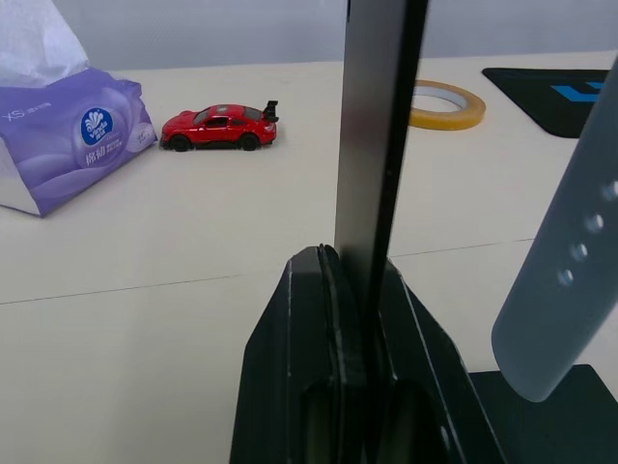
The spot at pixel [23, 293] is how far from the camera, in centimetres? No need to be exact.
Close to 20 centimetres.
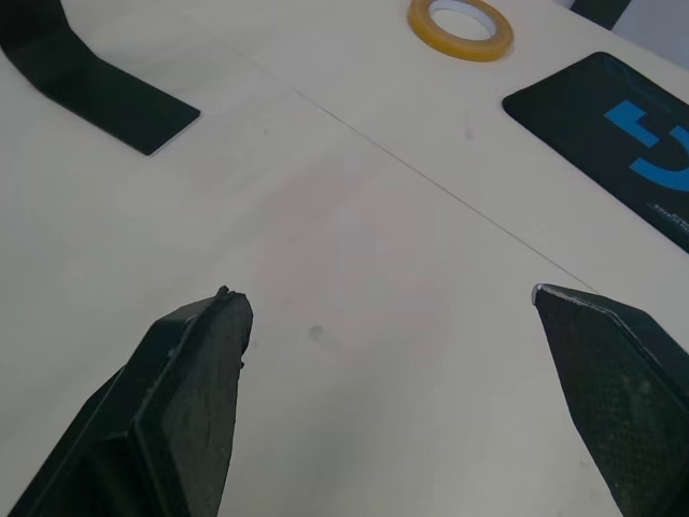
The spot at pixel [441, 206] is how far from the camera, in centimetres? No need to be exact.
Close to 28 centimetres.
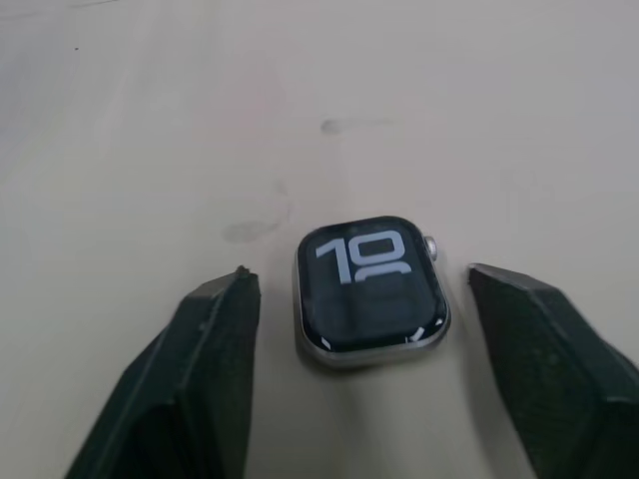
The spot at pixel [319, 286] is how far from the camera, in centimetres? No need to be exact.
Close to 9 centimetres.
